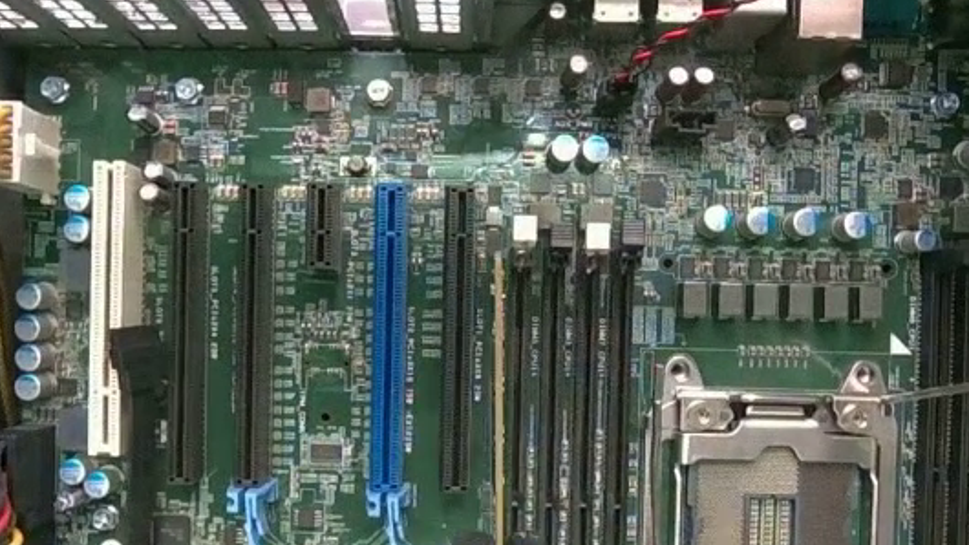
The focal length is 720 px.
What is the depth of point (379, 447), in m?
0.21
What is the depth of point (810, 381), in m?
0.22
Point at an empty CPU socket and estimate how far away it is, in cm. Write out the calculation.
Position in the image: (774, 511)
Edge pixels: (676, 503), (894, 506)
Size in the image = sqrt((894 - 676)^2 + (506 - 503)^2) = 218 px
Real size ≈ 6.7 cm
Distance from the camera = focal length * real size / size in the image = 720 * 6.7 / 218 = 22.1 cm
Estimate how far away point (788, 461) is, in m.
0.22
